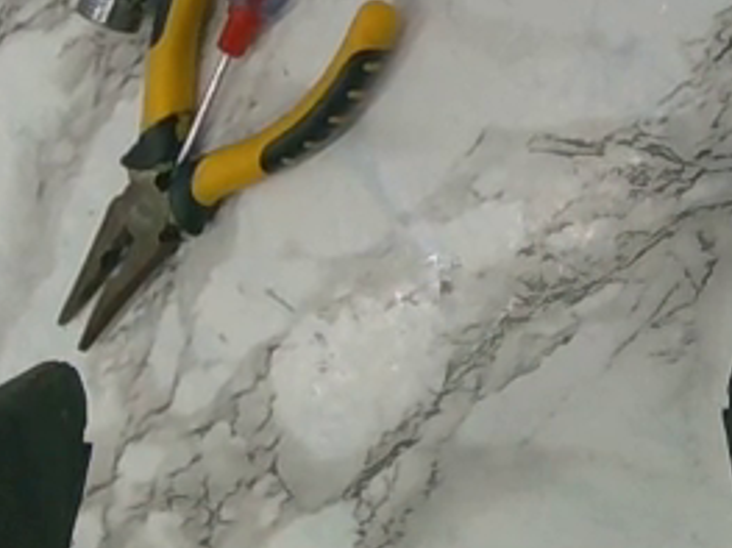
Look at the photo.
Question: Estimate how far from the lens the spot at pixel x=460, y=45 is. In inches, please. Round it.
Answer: 12

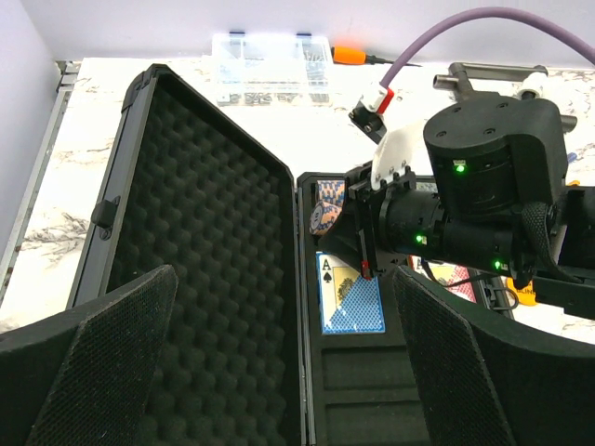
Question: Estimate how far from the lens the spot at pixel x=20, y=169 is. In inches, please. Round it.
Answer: 20

